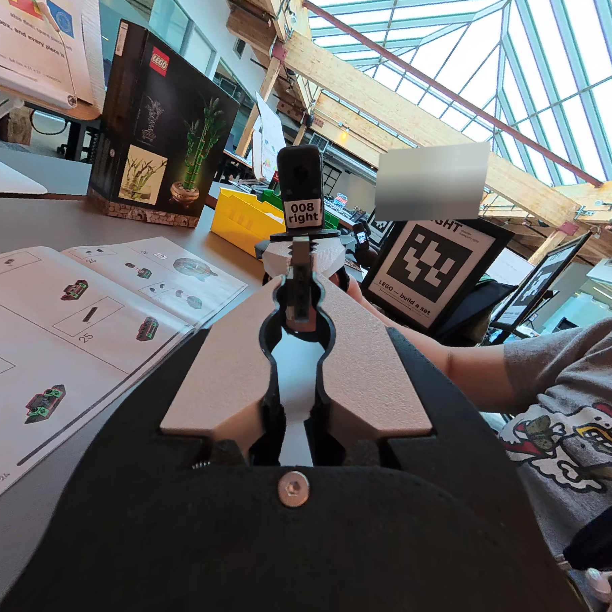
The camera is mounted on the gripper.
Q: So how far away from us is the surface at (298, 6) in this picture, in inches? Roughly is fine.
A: 189 inches
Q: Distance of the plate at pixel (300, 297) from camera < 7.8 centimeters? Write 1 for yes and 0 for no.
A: 0
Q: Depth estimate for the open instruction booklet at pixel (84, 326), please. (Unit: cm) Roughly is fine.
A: 23 centimeters
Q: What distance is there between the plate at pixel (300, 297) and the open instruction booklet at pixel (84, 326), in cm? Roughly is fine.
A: 21 centimeters
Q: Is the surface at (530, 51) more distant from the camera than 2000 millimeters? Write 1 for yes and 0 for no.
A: 1
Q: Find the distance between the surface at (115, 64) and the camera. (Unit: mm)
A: 372 millimeters
